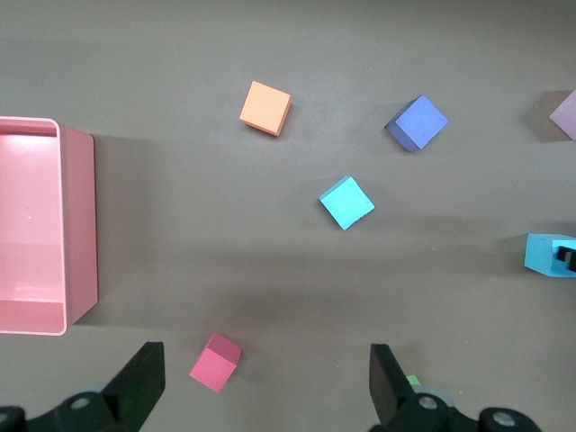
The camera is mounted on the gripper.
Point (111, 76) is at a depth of 22.4 inches.
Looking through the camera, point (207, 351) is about 22.6 inches away.
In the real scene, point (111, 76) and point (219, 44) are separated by 7.3 inches, point to point.
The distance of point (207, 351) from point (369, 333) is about 11.2 inches.
